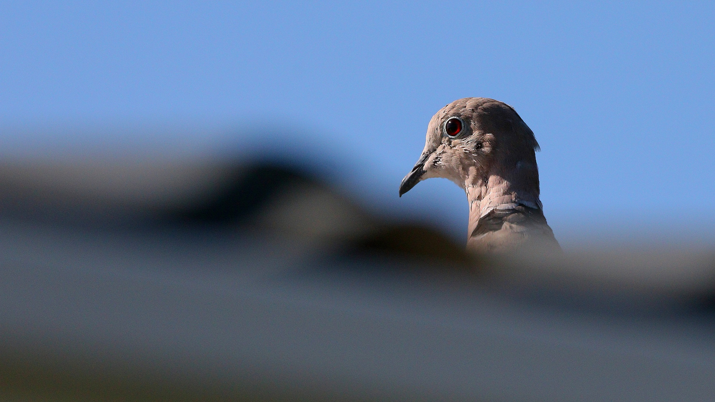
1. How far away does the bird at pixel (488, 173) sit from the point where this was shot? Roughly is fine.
16 inches
